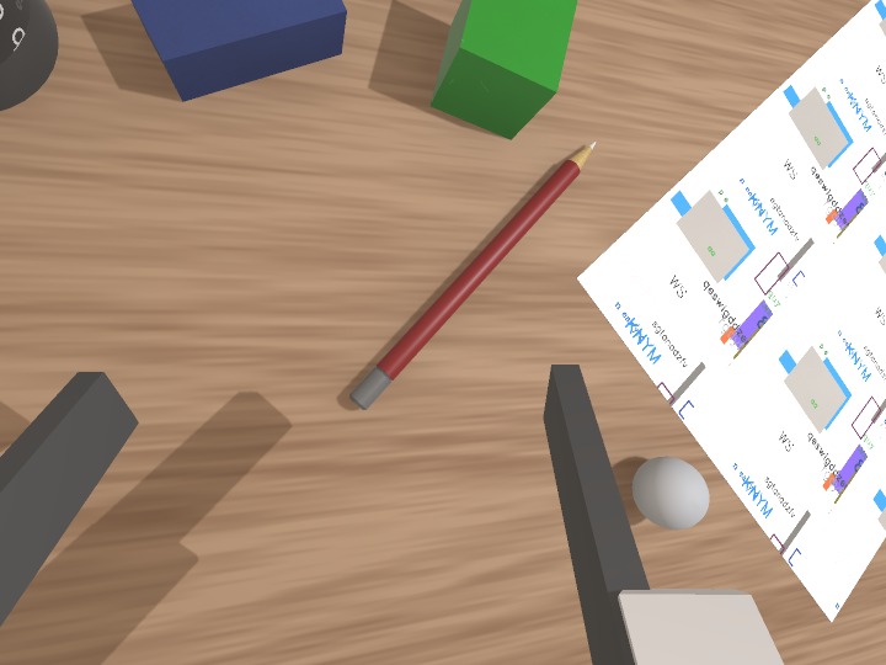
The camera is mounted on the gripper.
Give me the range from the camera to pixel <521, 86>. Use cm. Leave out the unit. 14.8
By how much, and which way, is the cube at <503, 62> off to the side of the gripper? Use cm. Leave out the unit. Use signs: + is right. +4.0
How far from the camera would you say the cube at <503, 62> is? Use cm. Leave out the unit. 14.2
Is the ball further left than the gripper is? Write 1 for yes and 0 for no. 0
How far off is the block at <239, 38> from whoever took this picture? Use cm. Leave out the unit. 13.1
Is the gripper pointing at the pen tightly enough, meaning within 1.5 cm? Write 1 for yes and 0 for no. 0
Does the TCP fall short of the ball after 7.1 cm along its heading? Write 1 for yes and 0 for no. 0
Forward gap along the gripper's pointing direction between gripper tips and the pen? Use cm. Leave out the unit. 7.4
